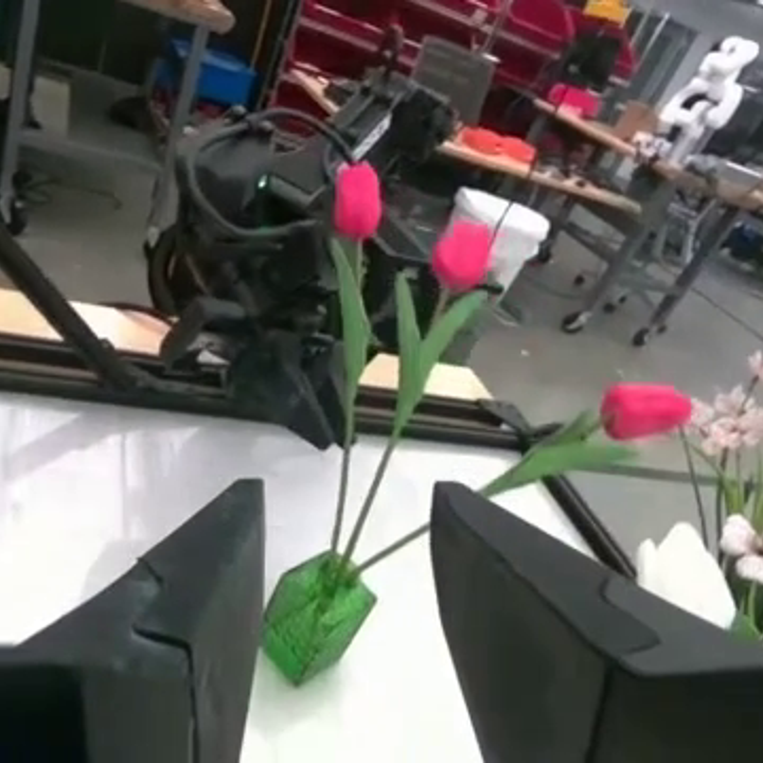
**From the tips of the fingers, how far is it to the white tulip at (677, 564)?**
18.7 cm

**From the tips of the fingers, how far is it to the green vase?**
38.2 cm

